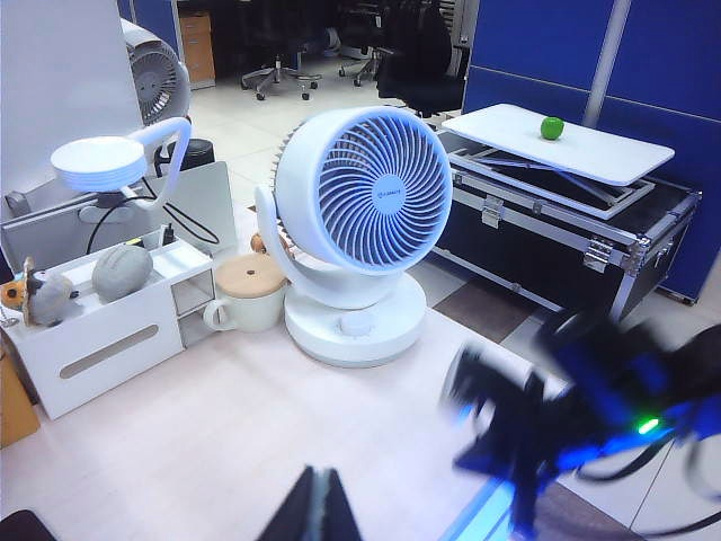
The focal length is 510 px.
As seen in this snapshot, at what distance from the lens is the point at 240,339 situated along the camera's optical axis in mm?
731

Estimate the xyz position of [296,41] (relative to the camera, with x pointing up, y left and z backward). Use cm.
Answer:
(201.3, 64.0, -448.1)

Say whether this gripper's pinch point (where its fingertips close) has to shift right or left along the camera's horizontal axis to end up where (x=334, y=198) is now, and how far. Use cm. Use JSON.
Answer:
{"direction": "left", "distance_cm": 3.1}

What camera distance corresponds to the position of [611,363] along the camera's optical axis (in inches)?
14.26

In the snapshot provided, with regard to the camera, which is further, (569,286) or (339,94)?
(339,94)

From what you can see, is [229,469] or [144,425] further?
[144,425]

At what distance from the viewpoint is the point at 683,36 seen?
1729 millimetres

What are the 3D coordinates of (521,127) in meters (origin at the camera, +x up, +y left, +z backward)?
(0.562, -0.588, -2.001)

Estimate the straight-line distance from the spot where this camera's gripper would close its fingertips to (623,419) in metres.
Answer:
0.34

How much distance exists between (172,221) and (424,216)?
16.26 inches

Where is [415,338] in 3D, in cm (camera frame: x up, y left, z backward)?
(-9.3, -6.2, -71.0)

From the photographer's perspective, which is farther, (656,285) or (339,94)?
(339,94)

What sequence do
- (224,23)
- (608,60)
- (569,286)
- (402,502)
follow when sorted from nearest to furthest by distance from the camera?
(402,502) < (569,286) < (608,60) < (224,23)

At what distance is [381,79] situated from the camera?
3.40m

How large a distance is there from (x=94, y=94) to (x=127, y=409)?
0.53 meters

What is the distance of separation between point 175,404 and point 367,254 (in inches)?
11.79

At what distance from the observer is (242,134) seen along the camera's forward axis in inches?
141.48

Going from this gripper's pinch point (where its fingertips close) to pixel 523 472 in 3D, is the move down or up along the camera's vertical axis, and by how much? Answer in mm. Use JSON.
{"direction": "down", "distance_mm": 128}

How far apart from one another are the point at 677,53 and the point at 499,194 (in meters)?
0.75

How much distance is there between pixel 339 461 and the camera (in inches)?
22.49

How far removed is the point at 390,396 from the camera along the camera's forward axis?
654mm

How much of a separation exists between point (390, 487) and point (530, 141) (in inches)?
62.92

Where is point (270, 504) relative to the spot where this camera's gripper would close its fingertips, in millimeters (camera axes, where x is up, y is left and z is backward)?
(-200, 92, -431)

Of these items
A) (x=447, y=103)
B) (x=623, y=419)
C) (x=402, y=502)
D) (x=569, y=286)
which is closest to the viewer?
(x=623, y=419)

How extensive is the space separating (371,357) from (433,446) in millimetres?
141

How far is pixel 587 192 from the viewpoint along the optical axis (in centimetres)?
178.7

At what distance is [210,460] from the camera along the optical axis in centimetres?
56.6
